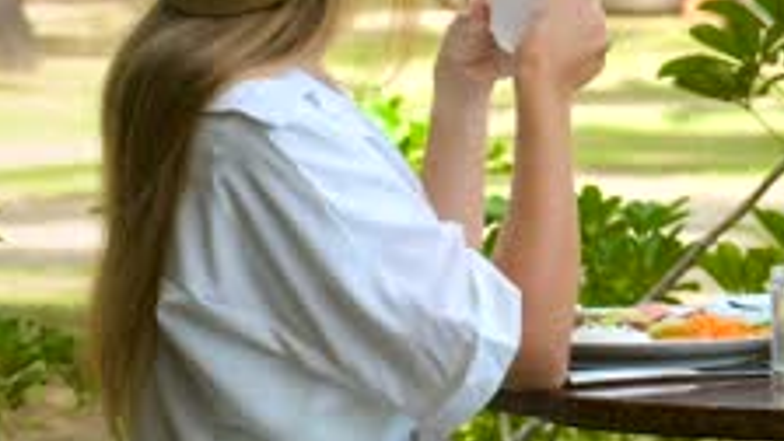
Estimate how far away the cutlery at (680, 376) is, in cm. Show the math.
Opposite edges: (566, 380), (768, 374)
Real size ≈ 15.1 cm
Apparent size = √((768 − 566)² + (380 − 374)²) = 202 px
Focal length ≈ 3590 px
Distance from the camera = focal length × real size / apparent size = 3590 × 15.1 / 202 = 268.4 cm
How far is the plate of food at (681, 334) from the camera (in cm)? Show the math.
Opposite edges: (574, 337), (768, 329)
Real size ≈ 15.0 cm
Apparent size = √((768 − 574)² + (337 − 329)²) = 194 px
Distance from the camera = focal length × real size / apparent size = 3590 × 15.0 / 194 = 277.6 cm
